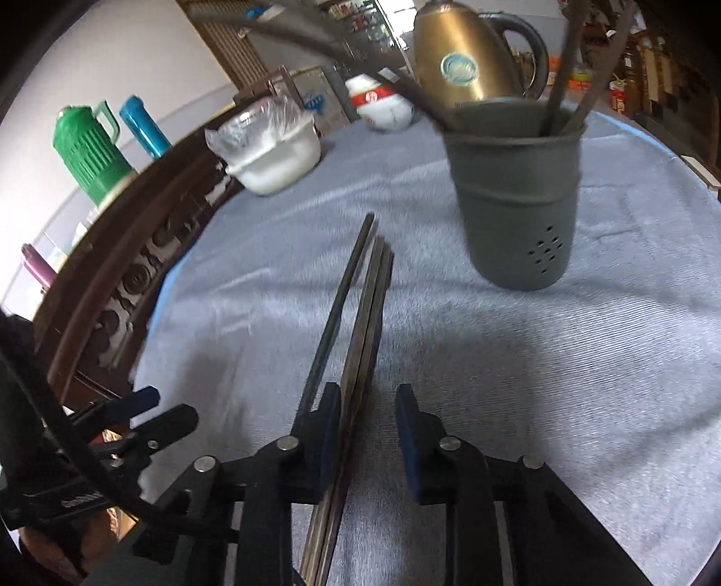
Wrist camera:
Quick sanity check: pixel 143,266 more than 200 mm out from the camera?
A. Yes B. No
A
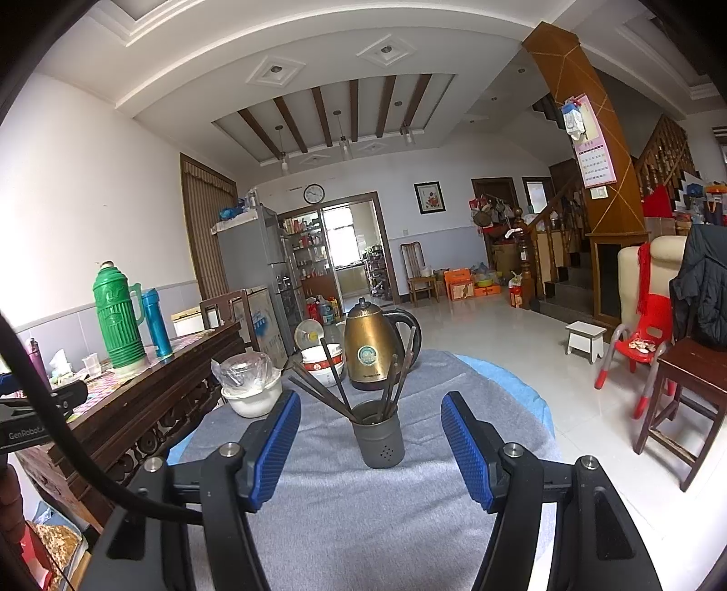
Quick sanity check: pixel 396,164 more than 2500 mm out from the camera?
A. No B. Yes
B
